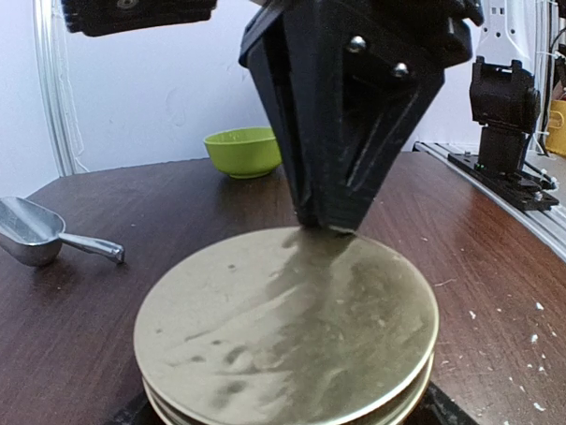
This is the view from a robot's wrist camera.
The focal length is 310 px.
is the metal scoop at (x=24, y=228) on the gripper's right side No
is the lime-green bowl at (x=245, y=153) on the gripper's right side No
Distance the end effector must still advance to draw even with the lime-green bowl at (x=245, y=153)? 30.2 centimetres
What is the projected distance from the fingertips to the metal scoop at (x=24, y=228) along the approach direction? 14.0 centimetres
Please give the three-axis offset from the jaws to the round gold lid at (x=283, y=331). Left 0.2 centimetres, then up 3.8 centimetres, then back 1.0 centimetres
